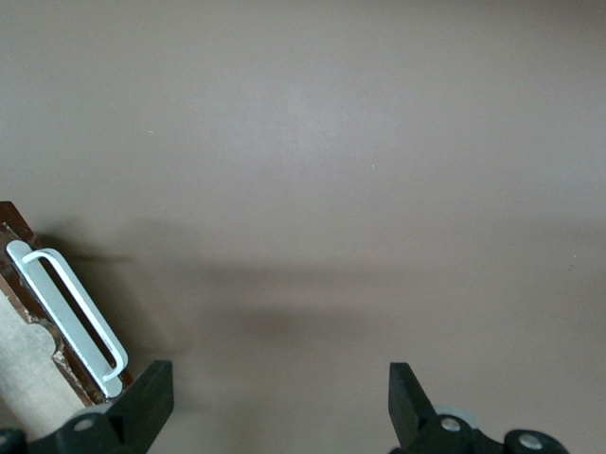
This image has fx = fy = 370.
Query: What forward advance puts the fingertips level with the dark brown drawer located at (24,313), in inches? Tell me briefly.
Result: 9.1 inches more.
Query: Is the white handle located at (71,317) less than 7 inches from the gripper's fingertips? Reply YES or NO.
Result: NO
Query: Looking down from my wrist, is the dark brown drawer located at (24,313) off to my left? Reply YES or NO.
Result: YES
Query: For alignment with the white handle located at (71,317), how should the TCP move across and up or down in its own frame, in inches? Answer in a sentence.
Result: To center the white handle located at (71,317) on the tool axis, the gripper moves 10.3 inches to the left and 3.6 inches down.
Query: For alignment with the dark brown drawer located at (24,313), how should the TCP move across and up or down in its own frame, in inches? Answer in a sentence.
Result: It's 11.7 inches to the left and 3.0 inches down.
